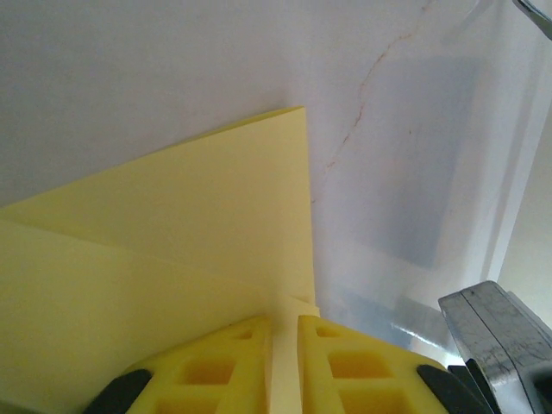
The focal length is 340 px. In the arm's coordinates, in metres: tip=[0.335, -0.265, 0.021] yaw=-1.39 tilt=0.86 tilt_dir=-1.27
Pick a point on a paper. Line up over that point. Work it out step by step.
Paper: at (173, 258)
Where the gripper would land: (273, 327)
Offset right in the image ~ -0.026 m
Offset up in the image ~ 0.033 m
Image right, in the arm's axes = (cos(yaw), sin(yaw)) = (cos(-1.39), sin(-1.39)) = (0.180, -0.984)
Image up, in the arm's axes = (-sin(yaw), cos(yaw)) = (0.984, 0.180)
Move = offset right * image right + offset up * image up = -0.026 * (0.180, -0.984) + 0.033 * (0.984, 0.180) = (0.028, 0.032) m
Goal = tip + move = (0.335, -0.265) + (0.028, 0.032) = (0.363, -0.233) m
Length of the move = sqrt(0.028**2 + 0.032**2) = 0.043 m
Lined up to begin with (within 0.02 m)? 0.043 >= 0.02, so no
